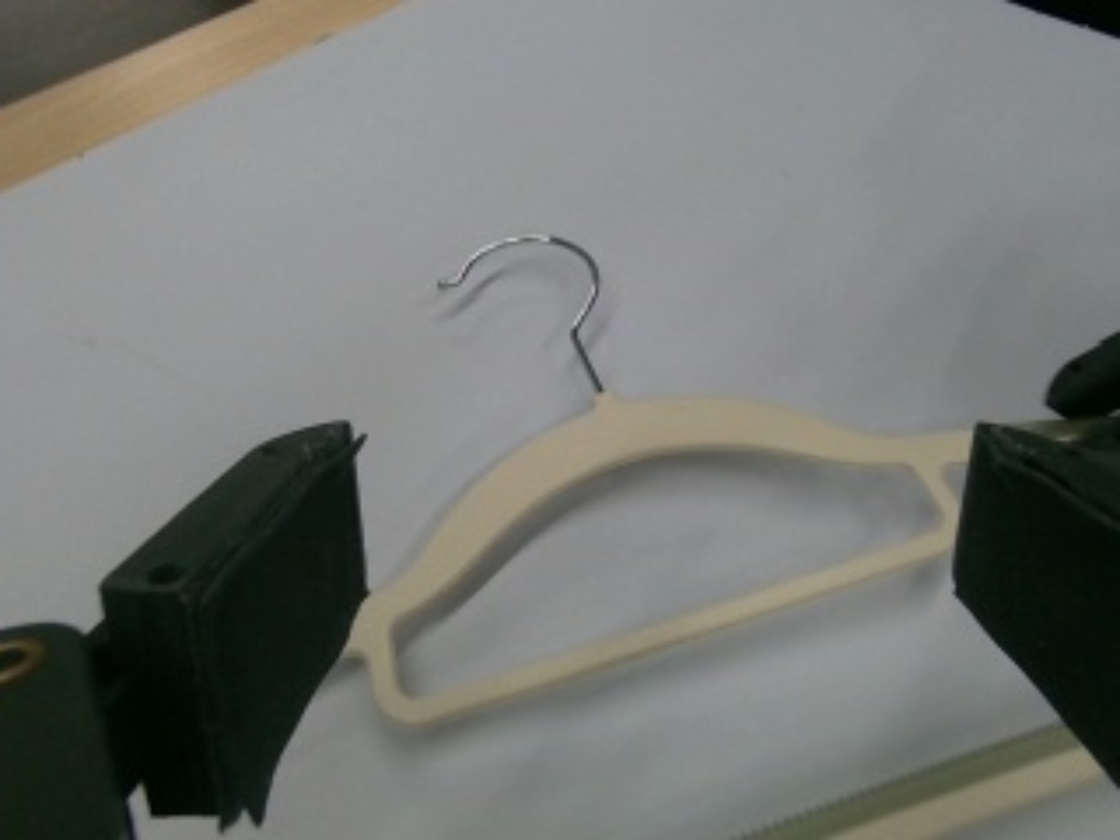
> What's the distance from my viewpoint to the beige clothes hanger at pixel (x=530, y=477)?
approximately 22.1 cm
